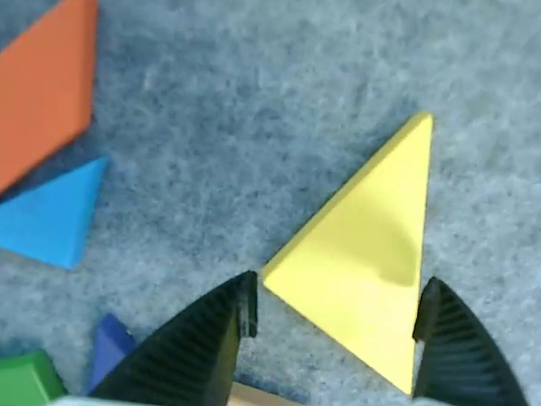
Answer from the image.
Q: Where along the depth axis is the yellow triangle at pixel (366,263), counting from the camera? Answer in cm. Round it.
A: approx. 12 cm
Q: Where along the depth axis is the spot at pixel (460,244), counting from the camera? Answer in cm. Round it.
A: approx. 13 cm
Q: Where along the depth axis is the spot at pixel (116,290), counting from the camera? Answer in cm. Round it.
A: approx. 13 cm
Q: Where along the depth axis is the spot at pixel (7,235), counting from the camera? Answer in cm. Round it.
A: approx. 12 cm
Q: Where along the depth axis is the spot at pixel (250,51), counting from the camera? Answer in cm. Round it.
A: approx. 11 cm
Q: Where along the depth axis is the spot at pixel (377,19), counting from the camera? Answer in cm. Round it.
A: approx. 11 cm
